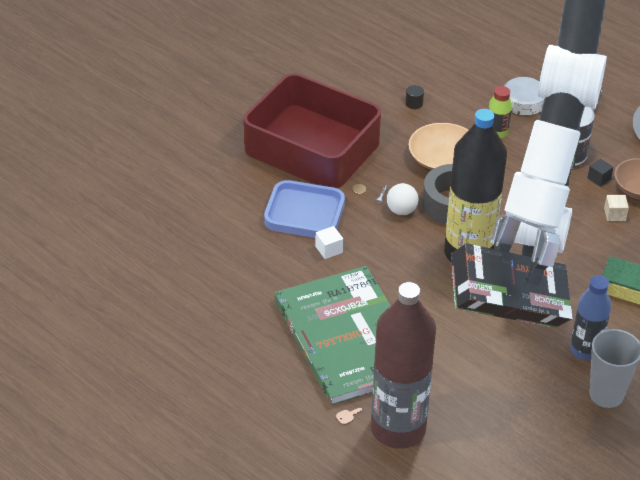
How much distance separates the camera from the cube at (616, 207)? Reply in plain English. The cube at (616, 207) sits about 273 cm away.
What depth would a depth sensor at the camera report for the bin at (312, 130)? Reply in plain English. 292 cm from the camera.
distance the tray at (303, 208) and the point at (331, 311)
Reply in plain English. Somewhere around 27 cm.
Estimate the camera's range to the tray at (303, 208). Reply in plain English. 276 cm or so.
Could you estimate how far the point at (569, 87) is from the camera? Reply in plain English. The depth is 210 cm.
From where this photo was taken, how far away is the point at (331, 311)? Reply in plain English. The point at (331, 311) sits about 256 cm away.
What's the camera depth reading for the point at (448, 332)? Reply in plain English. Looks like 256 cm.
Please determine how far apart the cylinder at (414, 97) and the bin at (312, 130) are. Reply in plain English. roughly 21 cm
